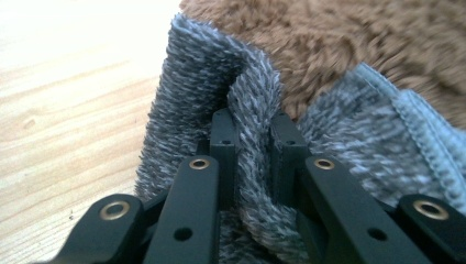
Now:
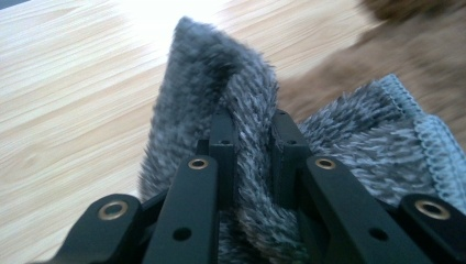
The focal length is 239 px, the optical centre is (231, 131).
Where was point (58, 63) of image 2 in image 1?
[60, 41]
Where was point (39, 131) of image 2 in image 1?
[38, 98]
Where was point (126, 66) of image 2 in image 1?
[127, 47]
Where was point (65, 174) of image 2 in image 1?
[63, 135]
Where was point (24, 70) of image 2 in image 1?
[26, 46]
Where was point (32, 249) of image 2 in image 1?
[26, 201]
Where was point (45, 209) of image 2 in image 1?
[41, 166]
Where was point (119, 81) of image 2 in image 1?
[119, 59]
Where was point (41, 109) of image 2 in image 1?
[41, 79]
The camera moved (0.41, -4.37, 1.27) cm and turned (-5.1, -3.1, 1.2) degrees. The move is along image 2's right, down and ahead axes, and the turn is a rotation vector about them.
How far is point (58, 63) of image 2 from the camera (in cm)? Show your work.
Match in image 1: (60, 41)
Lens distortion: small
Corrected for the turn = (60, 41) rotated by (5.1, 3.1, -1.2) degrees = (71, 23)
Disparity in y = 23 - 63 = -40 px
Pixels from centre = 23 - 131 = -108 px
Depth = (focal length · move down - pixels from centre · move ahead) / disparity = (239 · (-4.37) - (-108) · 1.27) / (-40) = (-1044.43 - (-137.16)) / (-40) = -907.27 / (-40) = 22.7 cm
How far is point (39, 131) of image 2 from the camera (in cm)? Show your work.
Match in image 1: (38, 98)
Lens distortion: small
Corrected for the turn = (38, 98) rotated by (5.1, 3.1, -1.2) degrees = (55, 82)
Disparity in y = 82 - 131 = -49 px
Pixels from centre = 82 - 131 = -49 px
Depth = (focal length · move down - pixels from centre · move ahead) / disparity = (239 · (-4.37) - (-49) · 1.27) / (-49) = (-1044.43 - (-62.23)) / (-49) = -982.2 / (-49) = 20.0 cm
